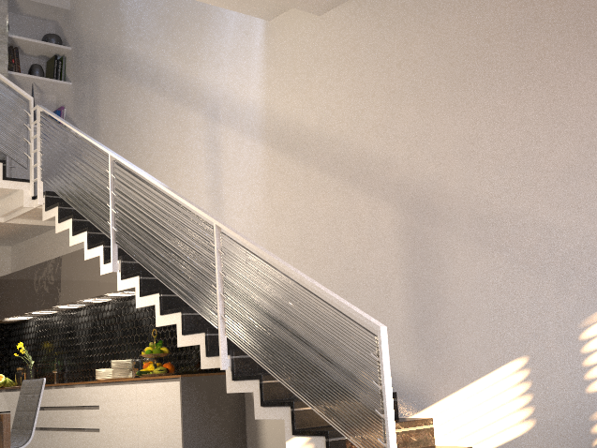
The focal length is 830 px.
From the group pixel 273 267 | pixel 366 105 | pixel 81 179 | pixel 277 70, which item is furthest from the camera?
pixel 81 179

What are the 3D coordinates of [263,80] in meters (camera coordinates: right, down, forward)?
(-0.29, -1.20, 6.92)

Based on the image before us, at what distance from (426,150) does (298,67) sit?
1.57 metres

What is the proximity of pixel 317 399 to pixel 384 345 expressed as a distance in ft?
2.03

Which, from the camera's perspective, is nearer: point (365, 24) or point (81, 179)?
point (365, 24)

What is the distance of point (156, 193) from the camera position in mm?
6286

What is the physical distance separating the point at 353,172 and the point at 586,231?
6.24 feet

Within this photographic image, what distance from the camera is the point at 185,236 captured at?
5.93 m

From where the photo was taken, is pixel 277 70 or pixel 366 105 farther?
pixel 277 70

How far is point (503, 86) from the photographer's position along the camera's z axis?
5067 millimetres

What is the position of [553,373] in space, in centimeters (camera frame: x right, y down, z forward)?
(143, 84, 468)

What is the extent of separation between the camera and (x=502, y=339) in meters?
4.95

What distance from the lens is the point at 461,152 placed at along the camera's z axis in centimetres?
528

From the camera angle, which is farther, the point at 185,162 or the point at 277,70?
the point at 185,162

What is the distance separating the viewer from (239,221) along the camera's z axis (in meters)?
7.05

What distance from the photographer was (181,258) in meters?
5.95

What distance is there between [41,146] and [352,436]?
485cm

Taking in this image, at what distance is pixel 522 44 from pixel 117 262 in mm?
3599

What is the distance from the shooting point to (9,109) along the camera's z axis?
8.13 m

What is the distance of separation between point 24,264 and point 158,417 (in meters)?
4.65

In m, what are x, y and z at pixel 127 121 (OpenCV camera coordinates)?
(-1.79, -1.08, 8.69)

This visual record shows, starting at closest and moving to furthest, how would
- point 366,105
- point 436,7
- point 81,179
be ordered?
point 436,7, point 366,105, point 81,179

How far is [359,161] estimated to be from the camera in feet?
19.6
